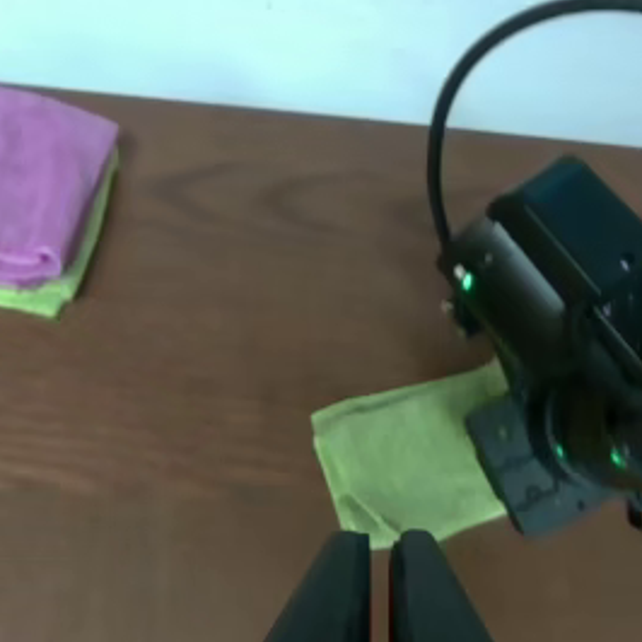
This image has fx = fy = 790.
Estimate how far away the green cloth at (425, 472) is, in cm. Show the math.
Actual size ≈ 10.4 cm
Edge pixels: (404, 390), (442, 537)
Apparent size = √((442 - 404)² + (537 - 390)²) = 152 px
Depth = focal length × actual size / apparent size = 790 × 10.4 / 152 = 54.1 cm
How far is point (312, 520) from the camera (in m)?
0.515
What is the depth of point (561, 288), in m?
0.270
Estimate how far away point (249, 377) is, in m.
0.561
